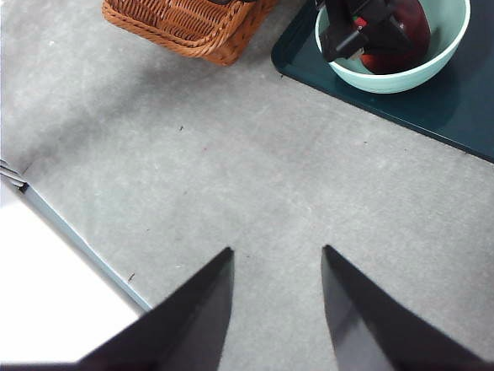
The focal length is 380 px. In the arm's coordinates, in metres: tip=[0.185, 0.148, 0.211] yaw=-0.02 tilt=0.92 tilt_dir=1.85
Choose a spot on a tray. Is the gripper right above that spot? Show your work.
Tray: pixel (480, 105)
Spot straight below the gripper: (367, 322)
Gap right in the picture ≈ 0.110 m
Gap up in the picture ≈ 0.161 m
Picture right, in the arm's axes = (cos(yaw), sin(yaw)) = (cos(-0.02), sin(-0.02)) = (1.000, -0.020)
Picture up, in the arm's axes = (-sin(yaw), cos(yaw)) = (0.020, 1.000)
Move = gap right × picture right + gap up × picture up = 0.110 × (1.000, -0.020) + 0.161 × (0.020, 1.000) = (0.113, 0.159) m
Target = tip + move = (0.185, 0.148) + (0.113, 0.159) = (0.298, 0.307) m
Distance to move = √(0.113² + 0.159²) = 0.195 m
Lined up (within 0.02 m)? 0.195 ≥ 0.02, so no
